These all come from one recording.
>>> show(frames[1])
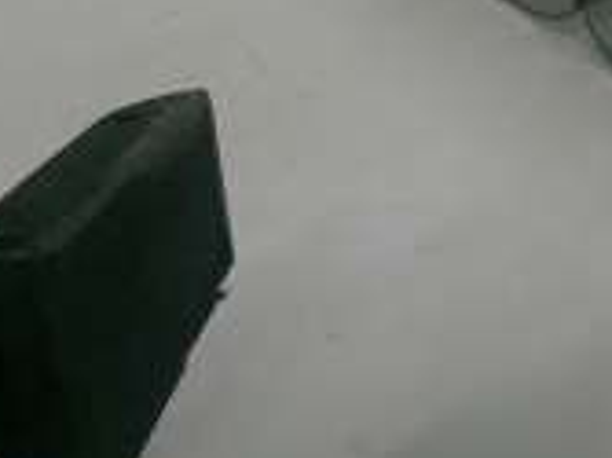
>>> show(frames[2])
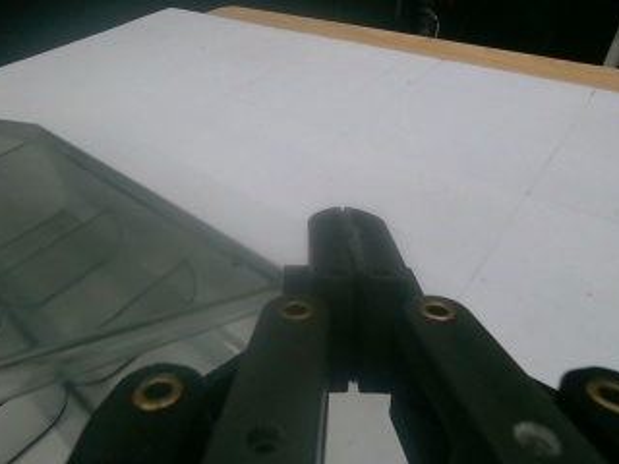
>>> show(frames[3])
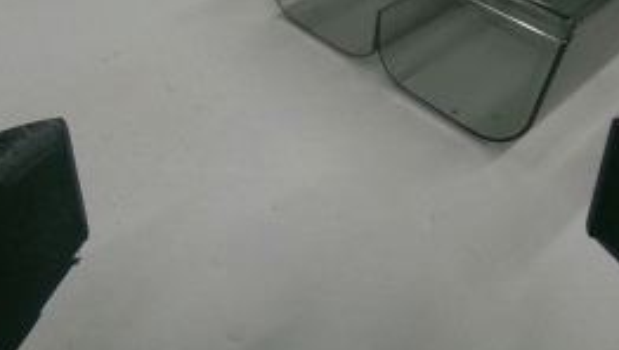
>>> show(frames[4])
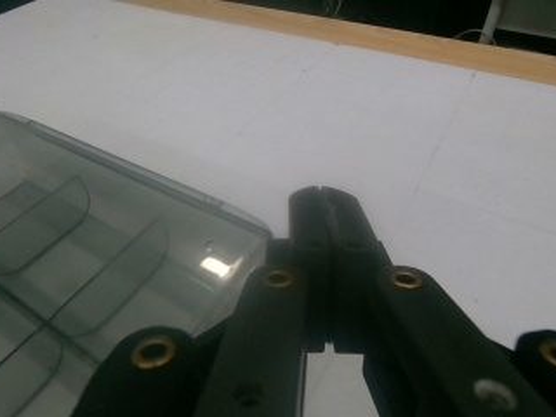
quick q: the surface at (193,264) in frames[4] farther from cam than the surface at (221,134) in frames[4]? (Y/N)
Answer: N
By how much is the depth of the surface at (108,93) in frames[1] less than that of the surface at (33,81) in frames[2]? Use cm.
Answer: 20.8 cm
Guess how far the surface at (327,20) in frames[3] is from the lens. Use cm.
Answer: ~19.1 cm
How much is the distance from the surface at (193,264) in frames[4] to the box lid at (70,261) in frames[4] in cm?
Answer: ~6.3 cm
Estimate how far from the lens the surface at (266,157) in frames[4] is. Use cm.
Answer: ~23.5 cm
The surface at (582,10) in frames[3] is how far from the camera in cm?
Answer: ~12.7 cm
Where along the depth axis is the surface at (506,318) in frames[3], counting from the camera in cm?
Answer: ~12.6 cm
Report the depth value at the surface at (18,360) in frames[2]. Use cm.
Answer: ~16.8 cm
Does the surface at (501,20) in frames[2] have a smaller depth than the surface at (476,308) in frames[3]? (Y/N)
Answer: N
